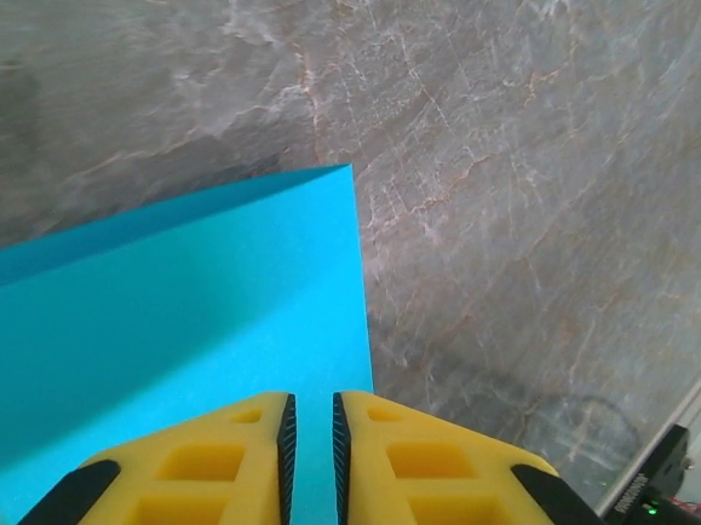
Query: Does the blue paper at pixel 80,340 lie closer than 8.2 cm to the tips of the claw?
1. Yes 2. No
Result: 1
